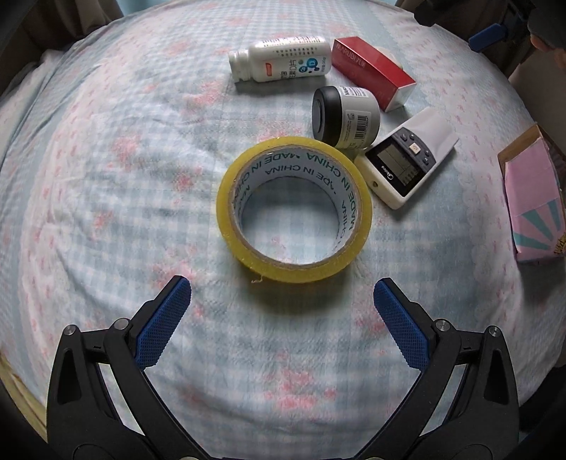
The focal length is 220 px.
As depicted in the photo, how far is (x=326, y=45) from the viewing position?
173mm

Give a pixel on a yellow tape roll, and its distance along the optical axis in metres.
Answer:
[294,209], 0.166 metres

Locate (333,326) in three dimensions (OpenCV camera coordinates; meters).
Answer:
(0.036, 0.079, 0.140)

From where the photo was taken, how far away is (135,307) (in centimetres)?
13.4

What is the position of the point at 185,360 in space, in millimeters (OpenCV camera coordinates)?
(-73, 107, 125)

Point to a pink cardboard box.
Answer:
(534,205)

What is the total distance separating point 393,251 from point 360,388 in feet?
0.379

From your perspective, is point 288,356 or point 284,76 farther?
point 284,76

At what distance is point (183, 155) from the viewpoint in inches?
6.97

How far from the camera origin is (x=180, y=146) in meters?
0.180

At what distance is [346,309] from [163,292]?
0.122 metres

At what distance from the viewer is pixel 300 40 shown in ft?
0.562

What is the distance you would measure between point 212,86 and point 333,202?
0.181 metres

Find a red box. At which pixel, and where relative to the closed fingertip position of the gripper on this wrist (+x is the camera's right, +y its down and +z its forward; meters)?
(371,73), offset (0.097, -0.192, 0.056)

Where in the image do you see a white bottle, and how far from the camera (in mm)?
[281,60], 178 mm

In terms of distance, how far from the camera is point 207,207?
164 mm

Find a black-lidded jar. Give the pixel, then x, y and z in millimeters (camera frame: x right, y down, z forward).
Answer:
(345, 117), at (46, -73, 145)

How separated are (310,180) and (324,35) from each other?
0.856 feet

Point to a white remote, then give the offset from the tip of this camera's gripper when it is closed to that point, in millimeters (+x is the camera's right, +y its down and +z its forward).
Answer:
[407, 159], offset (112, -86, 38)

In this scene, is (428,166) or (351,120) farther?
(428,166)

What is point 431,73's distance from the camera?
24.1 cm

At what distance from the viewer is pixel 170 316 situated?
0.084 meters

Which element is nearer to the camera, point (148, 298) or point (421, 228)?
point (148, 298)
